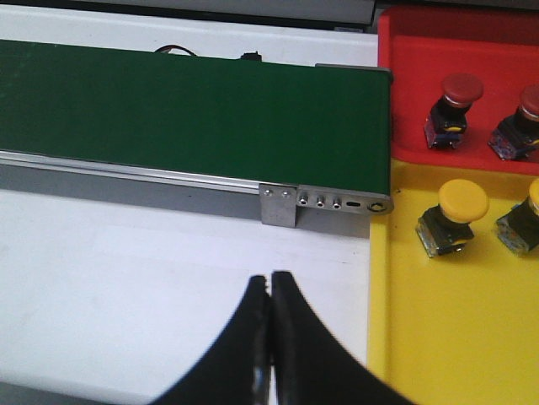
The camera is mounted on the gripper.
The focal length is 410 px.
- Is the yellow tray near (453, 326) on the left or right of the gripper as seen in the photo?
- right
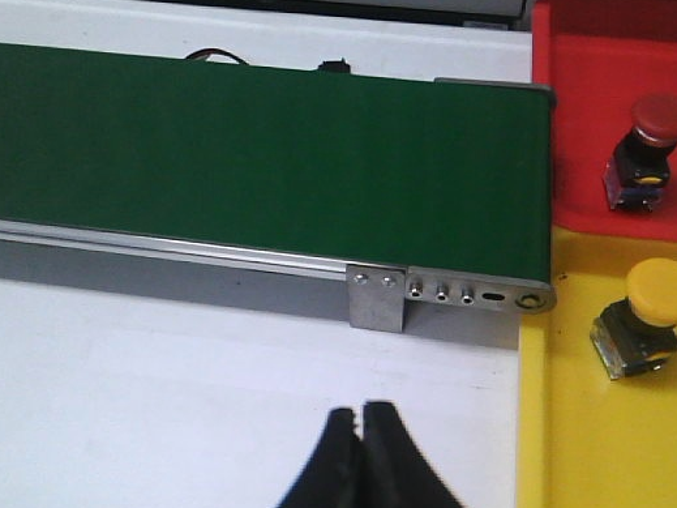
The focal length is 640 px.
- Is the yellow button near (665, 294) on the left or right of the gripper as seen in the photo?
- right
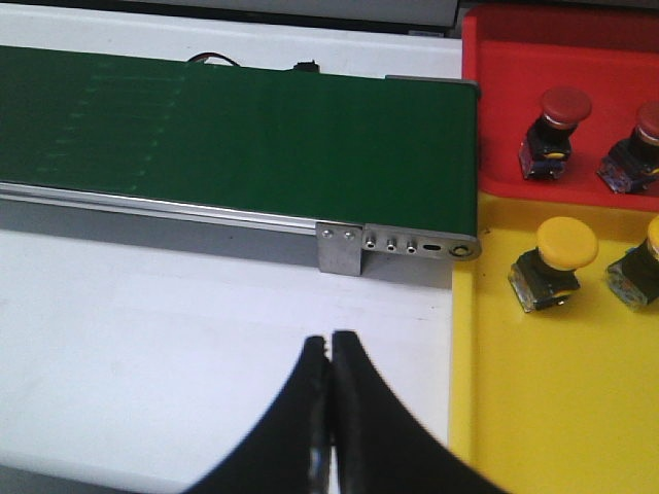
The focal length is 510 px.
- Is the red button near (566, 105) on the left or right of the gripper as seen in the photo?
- right
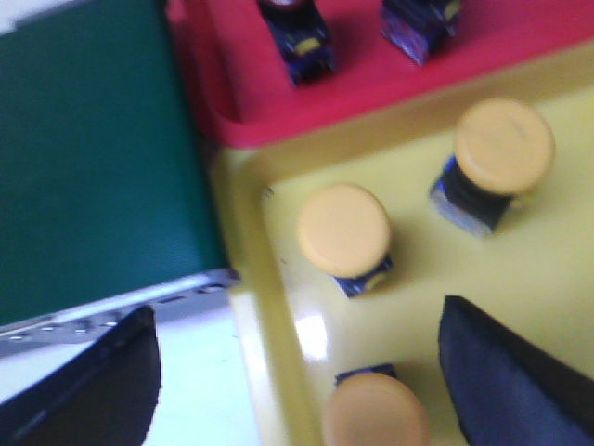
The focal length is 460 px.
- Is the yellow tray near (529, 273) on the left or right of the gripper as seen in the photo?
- right
